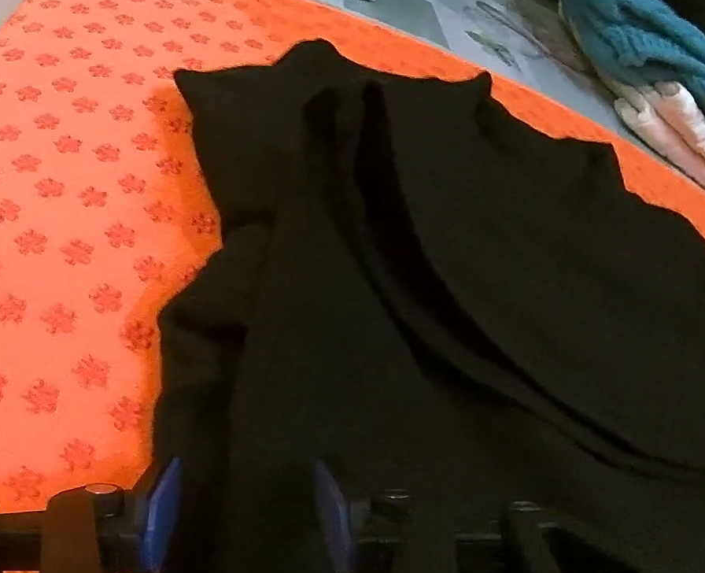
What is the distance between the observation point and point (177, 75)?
0.264m

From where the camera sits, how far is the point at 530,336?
9.93 inches

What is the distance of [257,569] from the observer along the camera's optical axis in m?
0.137

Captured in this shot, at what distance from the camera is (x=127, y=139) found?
0.799 ft

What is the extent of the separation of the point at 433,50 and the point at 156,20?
0.224m

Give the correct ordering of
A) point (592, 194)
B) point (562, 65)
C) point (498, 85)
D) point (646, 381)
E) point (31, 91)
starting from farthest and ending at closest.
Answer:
point (562, 65)
point (498, 85)
point (592, 194)
point (646, 381)
point (31, 91)

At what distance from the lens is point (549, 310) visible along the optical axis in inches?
10.89

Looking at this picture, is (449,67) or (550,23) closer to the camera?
(449,67)

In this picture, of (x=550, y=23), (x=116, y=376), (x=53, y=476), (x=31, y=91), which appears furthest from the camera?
(x=550, y=23)

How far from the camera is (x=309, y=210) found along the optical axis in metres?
0.231

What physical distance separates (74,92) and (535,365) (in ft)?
0.793

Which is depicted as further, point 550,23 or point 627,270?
point 550,23

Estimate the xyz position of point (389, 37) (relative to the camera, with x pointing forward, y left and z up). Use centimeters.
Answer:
(42.4, -3.3, 19.0)

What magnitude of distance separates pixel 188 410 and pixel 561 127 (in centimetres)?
41.4

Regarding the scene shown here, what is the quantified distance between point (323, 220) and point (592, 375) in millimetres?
145

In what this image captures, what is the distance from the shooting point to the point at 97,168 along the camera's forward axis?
227 millimetres

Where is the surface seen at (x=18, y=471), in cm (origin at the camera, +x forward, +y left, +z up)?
(14.6, 9.6, -5.4)

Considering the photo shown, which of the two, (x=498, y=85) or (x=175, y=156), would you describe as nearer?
(x=175, y=156)

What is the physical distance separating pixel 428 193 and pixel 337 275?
0.307 ft

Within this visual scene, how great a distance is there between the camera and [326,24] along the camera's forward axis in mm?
393

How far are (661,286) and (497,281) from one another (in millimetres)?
164

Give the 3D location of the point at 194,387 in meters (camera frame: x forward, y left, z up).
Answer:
(0.175, 0.048, -0.031)

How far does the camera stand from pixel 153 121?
258mm
